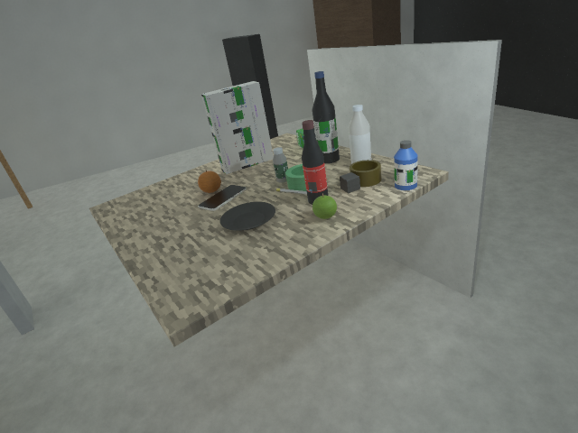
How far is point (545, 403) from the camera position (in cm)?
106.8

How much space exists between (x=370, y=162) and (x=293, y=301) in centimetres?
76.5

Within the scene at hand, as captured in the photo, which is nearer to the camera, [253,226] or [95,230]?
[253,226]

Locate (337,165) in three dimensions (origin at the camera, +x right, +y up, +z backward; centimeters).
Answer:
(16.7, 17.6, -125.9)

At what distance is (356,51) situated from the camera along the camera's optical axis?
4.638 feet

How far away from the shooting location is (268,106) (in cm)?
272.1

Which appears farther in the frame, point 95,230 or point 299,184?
point 95,230

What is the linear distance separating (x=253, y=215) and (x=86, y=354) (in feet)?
3.541

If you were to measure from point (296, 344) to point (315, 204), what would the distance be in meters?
0.703

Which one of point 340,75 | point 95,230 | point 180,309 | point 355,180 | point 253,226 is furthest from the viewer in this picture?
point 95,230

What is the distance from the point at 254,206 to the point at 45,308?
1484 mm

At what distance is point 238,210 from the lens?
3.468 ft

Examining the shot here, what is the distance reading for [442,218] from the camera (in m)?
1.411

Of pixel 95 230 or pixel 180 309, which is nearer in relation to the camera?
pixel 180 309

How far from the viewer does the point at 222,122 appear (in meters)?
1.275

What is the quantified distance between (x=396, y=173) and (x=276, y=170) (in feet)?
1.263

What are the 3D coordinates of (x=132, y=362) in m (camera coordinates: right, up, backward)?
(-0.627, -0.583, -1.460)

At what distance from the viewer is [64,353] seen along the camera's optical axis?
5.136ft

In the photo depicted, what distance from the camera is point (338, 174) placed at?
119.3 centimetres

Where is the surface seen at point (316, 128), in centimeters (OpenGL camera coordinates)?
(9.4, 29.9, -124.1)

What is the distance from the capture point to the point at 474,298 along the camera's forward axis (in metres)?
1.461

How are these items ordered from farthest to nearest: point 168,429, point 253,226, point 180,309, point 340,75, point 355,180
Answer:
1. point 340,75
2. point 168,429
3. point 355,180
4. point 253,226
5. point 180,309

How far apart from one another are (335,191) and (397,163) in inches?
7.71
